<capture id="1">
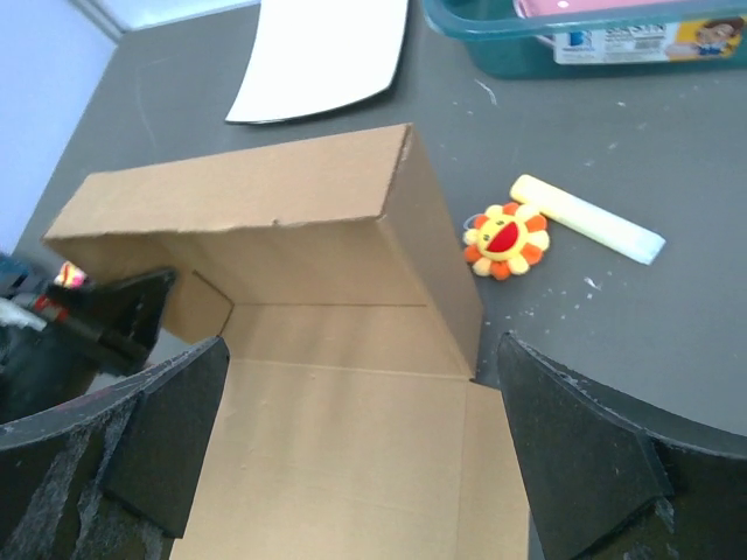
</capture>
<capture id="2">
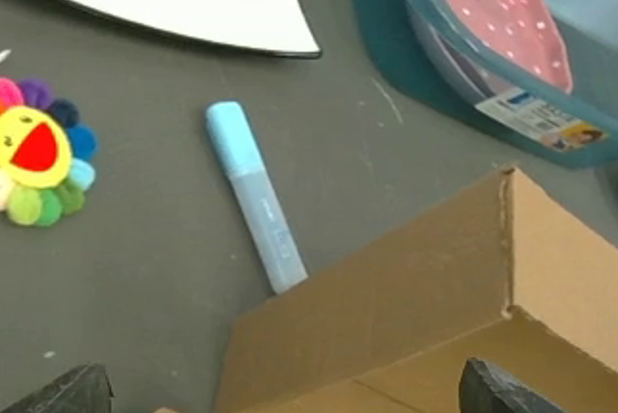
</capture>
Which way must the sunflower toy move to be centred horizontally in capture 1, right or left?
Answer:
left
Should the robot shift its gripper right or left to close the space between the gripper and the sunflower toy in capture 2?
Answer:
left
